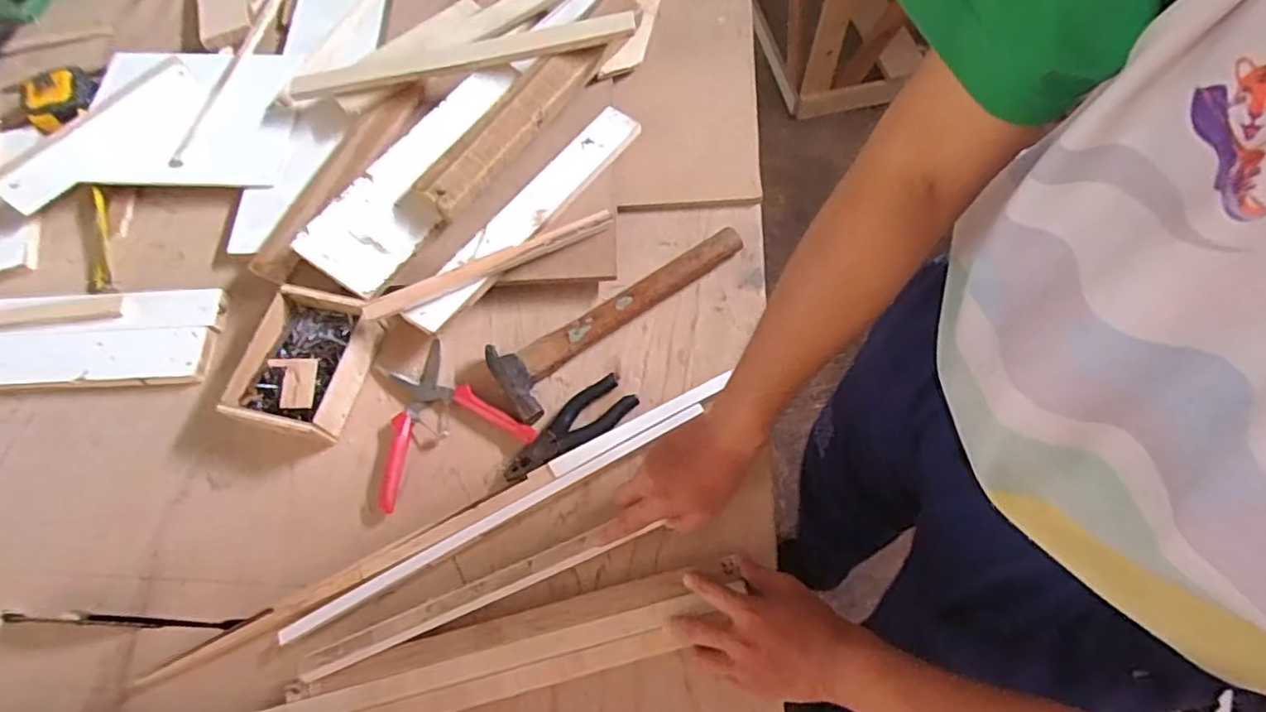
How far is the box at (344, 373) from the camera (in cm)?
63.7
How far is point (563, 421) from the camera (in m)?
0.607
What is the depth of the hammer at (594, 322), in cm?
65.7
